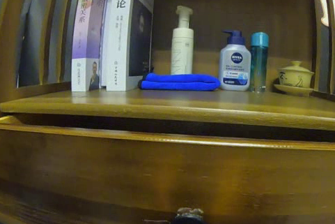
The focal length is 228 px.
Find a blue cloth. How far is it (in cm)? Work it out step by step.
Pixel: (180, 81)
Edge pixels: (141, 81), (219, 83)
Size in the image = √((219 - 141)² + (83 - 81)²) = 78 px
Real size ≈ 13.4 cm
Depth = focal length × real size / size in the image = 228 × 13.4 / 78 = 39.2 cm
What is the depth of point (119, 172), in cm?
14.3
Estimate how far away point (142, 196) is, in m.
0.148
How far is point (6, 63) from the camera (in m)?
0.217
